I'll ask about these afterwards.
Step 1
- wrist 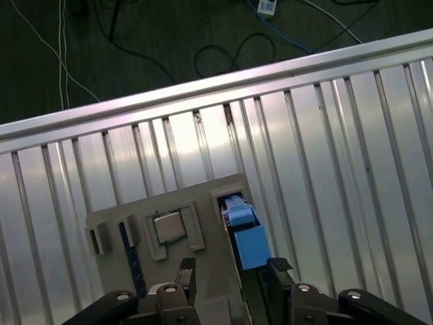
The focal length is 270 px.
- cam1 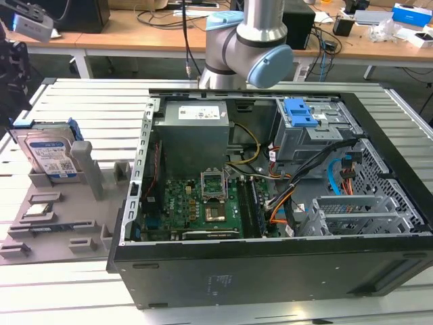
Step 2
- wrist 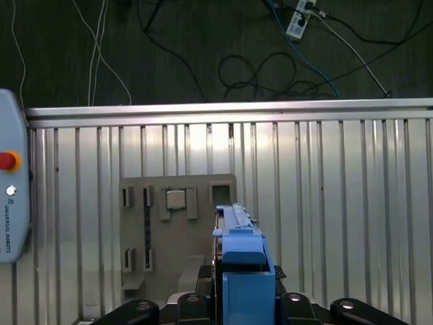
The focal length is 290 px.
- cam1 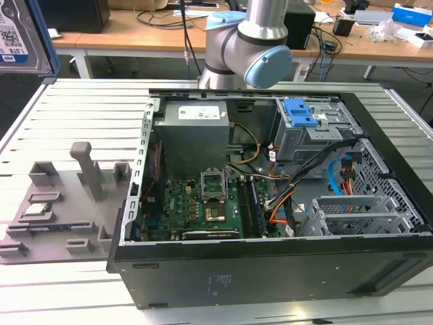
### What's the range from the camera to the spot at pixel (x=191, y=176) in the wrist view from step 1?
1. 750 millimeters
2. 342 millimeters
2. 342 millimeters

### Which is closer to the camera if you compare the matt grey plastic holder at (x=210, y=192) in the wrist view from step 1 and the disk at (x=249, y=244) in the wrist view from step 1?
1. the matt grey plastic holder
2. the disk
2. the disk

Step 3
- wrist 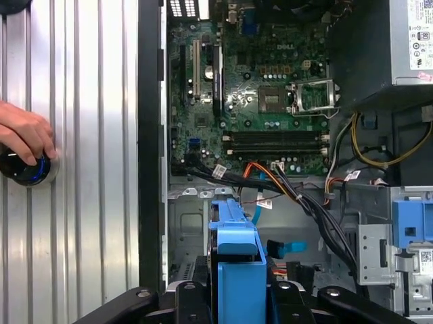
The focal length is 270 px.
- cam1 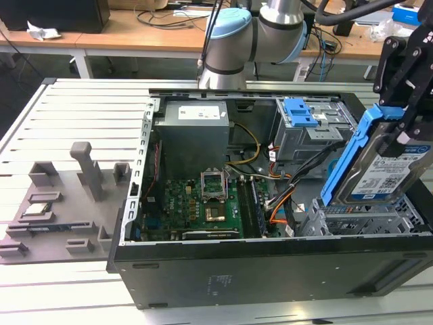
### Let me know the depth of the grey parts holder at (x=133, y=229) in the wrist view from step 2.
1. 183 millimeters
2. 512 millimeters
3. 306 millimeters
2. 512 millimeters

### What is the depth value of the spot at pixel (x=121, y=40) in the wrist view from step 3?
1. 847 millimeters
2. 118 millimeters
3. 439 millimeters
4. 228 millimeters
3. 439 millimeters

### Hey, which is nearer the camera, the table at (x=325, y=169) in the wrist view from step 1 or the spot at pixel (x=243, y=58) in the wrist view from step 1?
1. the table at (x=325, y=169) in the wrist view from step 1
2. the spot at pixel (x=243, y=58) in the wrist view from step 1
1. the table at (x=325, y=169) in the wrist view from step 1

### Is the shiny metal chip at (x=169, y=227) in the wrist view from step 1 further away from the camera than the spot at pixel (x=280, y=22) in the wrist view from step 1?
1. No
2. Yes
1. No

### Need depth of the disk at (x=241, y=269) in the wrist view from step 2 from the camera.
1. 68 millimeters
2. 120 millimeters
2. 120 millimeters

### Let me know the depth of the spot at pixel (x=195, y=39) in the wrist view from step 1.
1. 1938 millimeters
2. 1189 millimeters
2. 1189 millimeters

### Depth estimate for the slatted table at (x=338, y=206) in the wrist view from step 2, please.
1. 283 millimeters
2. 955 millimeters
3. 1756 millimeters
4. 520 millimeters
4. 520 millimeters

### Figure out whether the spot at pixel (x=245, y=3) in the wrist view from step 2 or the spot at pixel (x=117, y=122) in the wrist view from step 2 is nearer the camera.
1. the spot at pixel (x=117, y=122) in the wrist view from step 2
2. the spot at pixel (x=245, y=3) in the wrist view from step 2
1. the spot at pixel (x=117, y=122) in the wrist view from step 2

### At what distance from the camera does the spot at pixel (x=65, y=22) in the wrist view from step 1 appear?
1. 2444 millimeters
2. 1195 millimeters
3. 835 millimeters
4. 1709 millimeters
2. 1195 millimeters

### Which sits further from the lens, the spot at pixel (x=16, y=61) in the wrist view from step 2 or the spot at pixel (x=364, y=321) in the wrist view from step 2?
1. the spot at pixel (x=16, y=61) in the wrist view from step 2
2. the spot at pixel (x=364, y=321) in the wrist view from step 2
1. the spot at pixel (x=16, y=61) in the wrist view from step 2

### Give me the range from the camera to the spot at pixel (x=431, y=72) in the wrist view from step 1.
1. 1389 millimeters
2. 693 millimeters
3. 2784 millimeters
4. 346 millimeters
4. 346 millimeters

